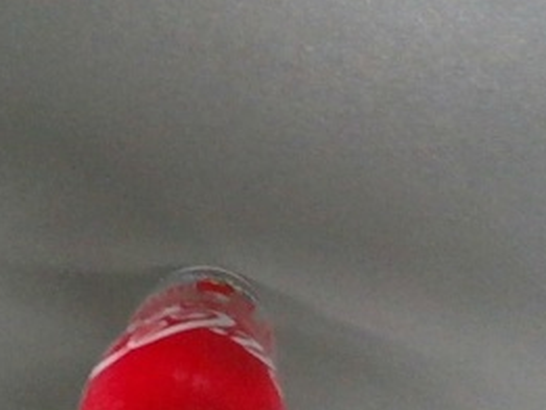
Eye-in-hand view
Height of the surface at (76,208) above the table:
0 millimetres
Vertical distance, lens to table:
301 millimetres
